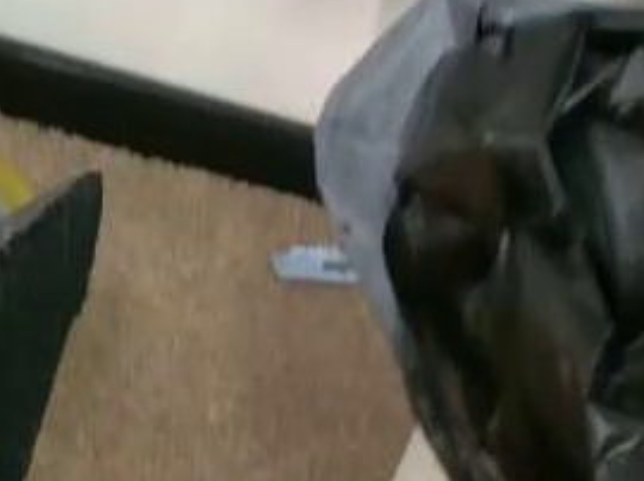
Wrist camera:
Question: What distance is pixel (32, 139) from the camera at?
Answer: 0.560 m

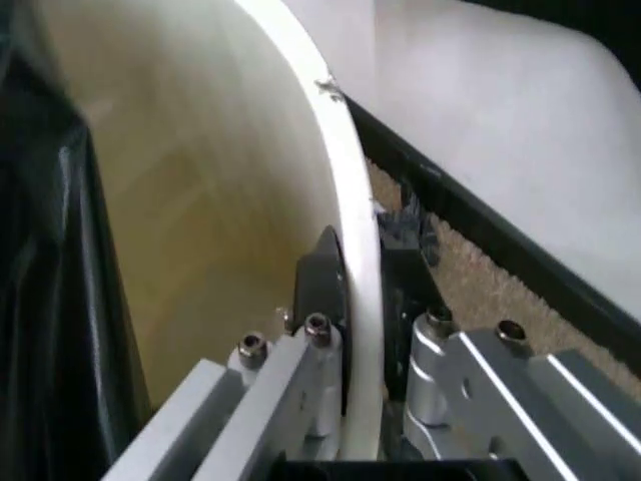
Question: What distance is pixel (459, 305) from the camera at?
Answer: 0.352 m

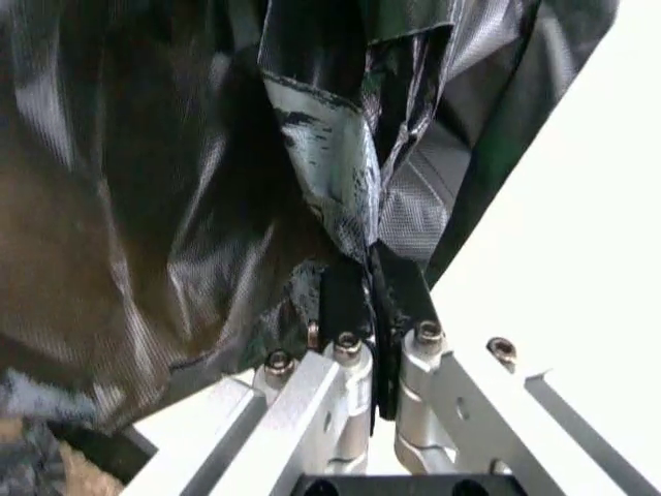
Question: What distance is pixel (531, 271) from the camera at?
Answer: 0.257 m

